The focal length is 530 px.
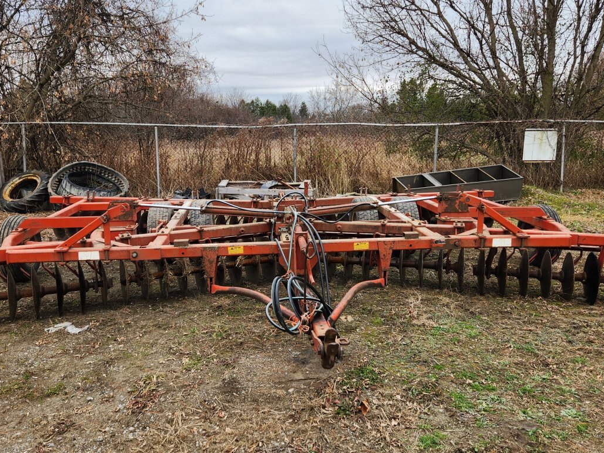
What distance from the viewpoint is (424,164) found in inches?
426

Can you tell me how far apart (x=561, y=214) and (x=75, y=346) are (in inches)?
300

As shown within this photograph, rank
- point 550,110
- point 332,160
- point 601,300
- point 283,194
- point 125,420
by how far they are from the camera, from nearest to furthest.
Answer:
point 125,420, point 601,300, point 283,194, point 332,160, point 550,110

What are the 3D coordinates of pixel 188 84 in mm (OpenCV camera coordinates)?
(-2493, -3110, 11563)

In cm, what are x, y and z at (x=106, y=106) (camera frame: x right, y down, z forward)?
(-404, -248, 1089)

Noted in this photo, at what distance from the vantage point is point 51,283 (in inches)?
203

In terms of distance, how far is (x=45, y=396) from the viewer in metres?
2.85

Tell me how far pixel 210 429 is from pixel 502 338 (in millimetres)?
2087

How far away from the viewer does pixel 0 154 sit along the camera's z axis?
364 inches

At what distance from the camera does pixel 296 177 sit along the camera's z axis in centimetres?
989

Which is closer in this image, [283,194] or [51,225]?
[51,225]

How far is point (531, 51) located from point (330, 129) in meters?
5.41

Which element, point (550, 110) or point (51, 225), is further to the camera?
point (550, 110)

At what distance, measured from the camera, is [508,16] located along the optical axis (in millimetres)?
11756

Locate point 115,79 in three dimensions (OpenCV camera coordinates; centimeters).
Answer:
(-375, -296, 1060)

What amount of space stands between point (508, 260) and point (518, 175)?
4006mm

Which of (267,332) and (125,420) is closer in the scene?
(125,420)

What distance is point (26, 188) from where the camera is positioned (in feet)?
31.4

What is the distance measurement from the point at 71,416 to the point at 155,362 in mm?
658

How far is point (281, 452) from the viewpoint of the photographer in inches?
93.0

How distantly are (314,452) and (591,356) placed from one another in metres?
1.97

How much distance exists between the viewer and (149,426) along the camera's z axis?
2552mm

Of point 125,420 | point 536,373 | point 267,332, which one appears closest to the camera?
point 125,420
